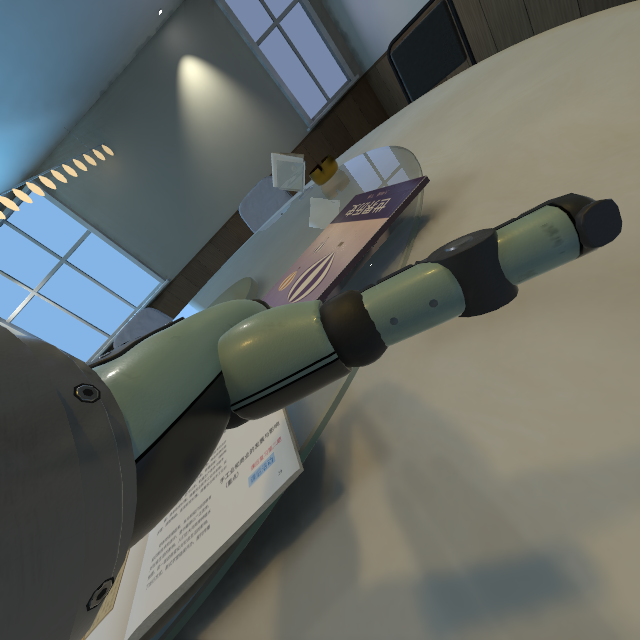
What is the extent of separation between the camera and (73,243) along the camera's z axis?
11.123 ft

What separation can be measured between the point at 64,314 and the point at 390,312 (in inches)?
189.91

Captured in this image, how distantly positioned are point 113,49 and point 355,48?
2.600 metres

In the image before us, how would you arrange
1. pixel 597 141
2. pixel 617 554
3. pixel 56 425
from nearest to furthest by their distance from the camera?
pixel 56 425 < pixel 617 554 < pixel 597 141

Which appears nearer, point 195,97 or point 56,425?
point 56,425

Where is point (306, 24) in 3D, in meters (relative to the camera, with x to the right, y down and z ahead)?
(-0.157, -3.439, 3.304)

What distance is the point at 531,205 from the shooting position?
27.1 centimetres

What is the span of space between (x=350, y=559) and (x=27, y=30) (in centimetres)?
340.6

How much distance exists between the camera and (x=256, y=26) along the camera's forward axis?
3185mm

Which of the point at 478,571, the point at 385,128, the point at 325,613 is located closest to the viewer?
the point at 478,571

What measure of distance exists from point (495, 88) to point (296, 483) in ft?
2.392

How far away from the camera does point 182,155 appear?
11.177ft

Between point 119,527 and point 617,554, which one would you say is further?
point 617,554

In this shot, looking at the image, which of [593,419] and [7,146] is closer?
[593,419]

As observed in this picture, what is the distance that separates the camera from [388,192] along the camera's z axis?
419mm

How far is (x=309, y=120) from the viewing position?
140.93 inches

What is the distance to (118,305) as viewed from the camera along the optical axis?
147.86 inches

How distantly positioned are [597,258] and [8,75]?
11.578 feet

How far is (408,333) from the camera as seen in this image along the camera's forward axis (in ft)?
0.245

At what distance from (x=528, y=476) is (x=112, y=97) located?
4485mm

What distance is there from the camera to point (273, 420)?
0.841 ft

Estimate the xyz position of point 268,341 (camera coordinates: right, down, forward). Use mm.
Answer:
(-14, 6, 77)

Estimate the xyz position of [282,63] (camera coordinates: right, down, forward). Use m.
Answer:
(-0.445, -3.041, 3.366)
